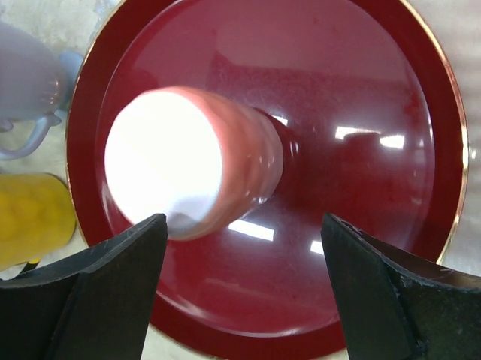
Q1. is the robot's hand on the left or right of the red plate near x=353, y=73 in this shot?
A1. left

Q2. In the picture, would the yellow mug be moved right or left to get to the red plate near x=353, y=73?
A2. right

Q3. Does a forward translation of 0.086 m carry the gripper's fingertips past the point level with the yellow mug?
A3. yes

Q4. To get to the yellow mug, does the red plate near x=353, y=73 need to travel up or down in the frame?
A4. down

